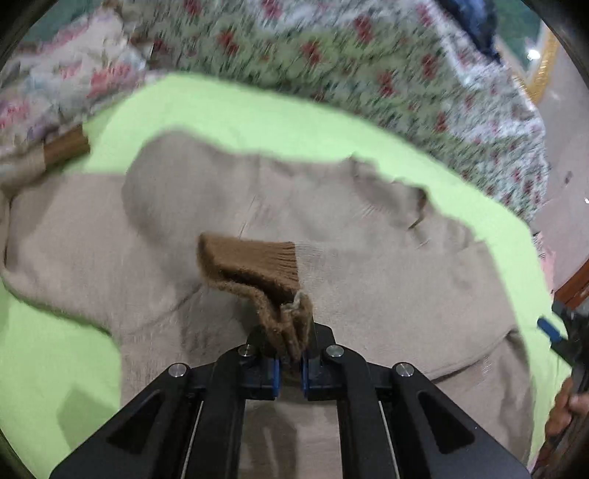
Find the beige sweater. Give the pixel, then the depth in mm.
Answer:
[368, 280], 195 mm

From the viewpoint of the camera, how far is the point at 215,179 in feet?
0.579

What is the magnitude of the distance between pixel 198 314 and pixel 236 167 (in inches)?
5.54

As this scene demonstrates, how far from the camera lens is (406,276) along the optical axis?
21.4 centimetres

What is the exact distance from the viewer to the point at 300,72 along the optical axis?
29.9cm

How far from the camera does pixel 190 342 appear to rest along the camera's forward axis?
4.82 inches

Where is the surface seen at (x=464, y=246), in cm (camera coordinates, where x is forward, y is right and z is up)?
(29.1, 28.0, 0.3)

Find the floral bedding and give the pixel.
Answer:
(331, 48)

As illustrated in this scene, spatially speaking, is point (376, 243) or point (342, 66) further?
point (342, 66)

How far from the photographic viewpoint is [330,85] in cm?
31.8

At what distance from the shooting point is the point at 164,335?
11.7cm

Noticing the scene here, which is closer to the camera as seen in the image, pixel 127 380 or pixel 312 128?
pixel 127 380

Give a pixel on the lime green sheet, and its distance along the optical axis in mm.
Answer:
(295,122), 296 mm

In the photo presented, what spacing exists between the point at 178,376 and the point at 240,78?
42.0cm

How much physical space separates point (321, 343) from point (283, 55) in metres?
0.388

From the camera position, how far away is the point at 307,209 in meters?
0.216

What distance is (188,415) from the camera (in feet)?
0.176

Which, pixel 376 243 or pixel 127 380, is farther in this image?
pixel 376 243

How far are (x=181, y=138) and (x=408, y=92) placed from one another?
1.273 feet

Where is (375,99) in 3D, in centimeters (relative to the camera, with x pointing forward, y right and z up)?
(32.8, 15.2, 27.0)
